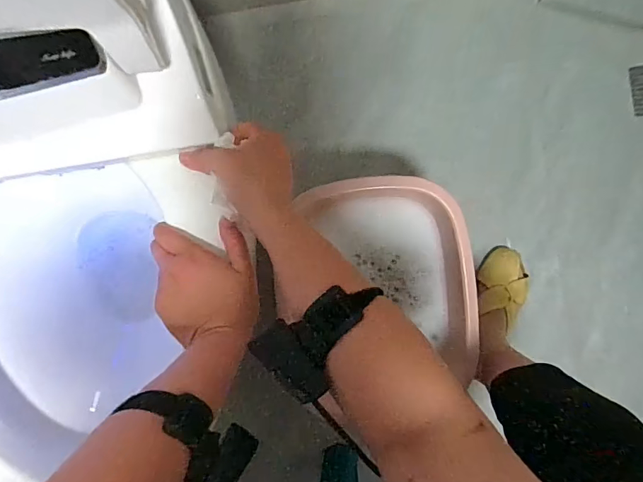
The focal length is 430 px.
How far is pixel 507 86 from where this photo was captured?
884 millimetres

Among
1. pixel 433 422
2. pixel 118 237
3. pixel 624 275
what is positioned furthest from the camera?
pixel 624 275

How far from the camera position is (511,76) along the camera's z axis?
2.881 ft

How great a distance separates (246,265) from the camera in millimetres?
440

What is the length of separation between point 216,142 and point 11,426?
397mm

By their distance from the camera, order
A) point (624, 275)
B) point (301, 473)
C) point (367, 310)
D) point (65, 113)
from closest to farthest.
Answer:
point (367, 310), point (65, 113), point (301, 473), point (624, 275)

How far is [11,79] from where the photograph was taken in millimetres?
347

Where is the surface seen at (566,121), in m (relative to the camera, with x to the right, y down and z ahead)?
(0.520, -0.252, 0.885)

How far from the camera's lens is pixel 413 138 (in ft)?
2.943

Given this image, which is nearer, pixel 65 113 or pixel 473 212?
pixel 65 113

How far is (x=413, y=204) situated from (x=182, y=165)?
1.174 feet

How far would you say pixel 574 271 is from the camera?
2.917ft

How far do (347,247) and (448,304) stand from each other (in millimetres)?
188

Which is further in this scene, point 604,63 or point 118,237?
point 604,63

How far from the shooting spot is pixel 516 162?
91.5 centimetres

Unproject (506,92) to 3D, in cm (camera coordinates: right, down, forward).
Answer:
(39.1, -31.3, 88.7)

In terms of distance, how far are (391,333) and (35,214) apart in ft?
1.673

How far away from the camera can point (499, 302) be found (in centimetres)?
79.0

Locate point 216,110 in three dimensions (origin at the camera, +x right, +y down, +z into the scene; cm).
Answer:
(-10.8, -13.4, 45.0)

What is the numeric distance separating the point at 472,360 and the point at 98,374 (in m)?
0.518

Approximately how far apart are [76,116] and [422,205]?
1.526 feet

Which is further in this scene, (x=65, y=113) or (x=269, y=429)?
(x=269, y=429)

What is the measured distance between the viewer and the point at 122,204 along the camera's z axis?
638 millimetres
